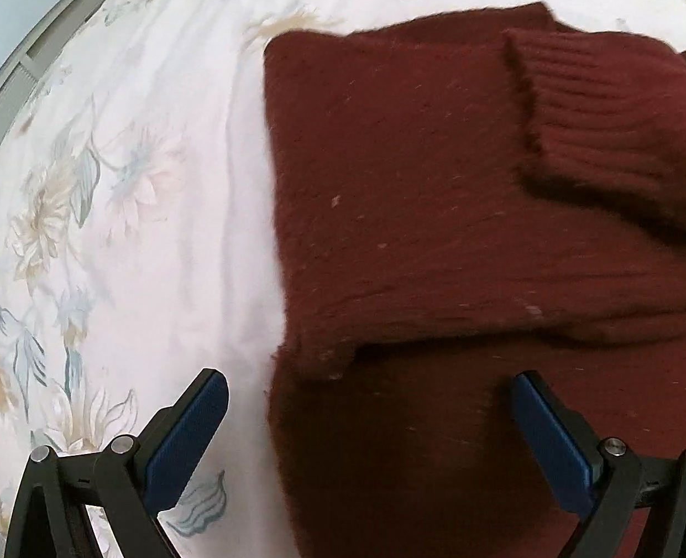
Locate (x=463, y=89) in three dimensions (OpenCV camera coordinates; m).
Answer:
(0.055, -0.089, 0.135)

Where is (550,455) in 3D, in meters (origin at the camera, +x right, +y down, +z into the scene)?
(0.057, 0.051, 0.073)

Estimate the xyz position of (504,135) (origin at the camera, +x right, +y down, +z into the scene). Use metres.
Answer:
(0.068, -0.061, 0.123)

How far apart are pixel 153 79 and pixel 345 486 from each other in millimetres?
332

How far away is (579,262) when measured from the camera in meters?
0.104

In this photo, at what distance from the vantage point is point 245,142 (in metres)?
0.182

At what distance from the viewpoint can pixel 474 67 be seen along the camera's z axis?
0.137 meters

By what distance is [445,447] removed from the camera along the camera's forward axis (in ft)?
0.356

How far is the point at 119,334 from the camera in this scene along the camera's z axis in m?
0.161

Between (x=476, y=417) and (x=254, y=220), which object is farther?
(x=254, y=220)

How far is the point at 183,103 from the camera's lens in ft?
0.681

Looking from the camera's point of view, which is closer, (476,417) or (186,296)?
(476,417)

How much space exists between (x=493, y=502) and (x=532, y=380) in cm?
5.1

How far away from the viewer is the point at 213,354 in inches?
5.79

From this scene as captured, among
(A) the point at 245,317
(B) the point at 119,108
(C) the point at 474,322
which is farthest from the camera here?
(B) the point at 119,108

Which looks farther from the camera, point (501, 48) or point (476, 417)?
point (501, 48)

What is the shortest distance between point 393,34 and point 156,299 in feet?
0.654

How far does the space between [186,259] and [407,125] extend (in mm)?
128

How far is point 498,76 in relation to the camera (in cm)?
13.2

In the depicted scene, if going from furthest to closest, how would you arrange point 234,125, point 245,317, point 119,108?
point 119,108 → point 234,125 → point 245,317

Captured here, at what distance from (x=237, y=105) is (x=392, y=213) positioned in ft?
0.465

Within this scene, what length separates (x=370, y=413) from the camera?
117 mm

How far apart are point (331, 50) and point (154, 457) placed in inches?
8.00
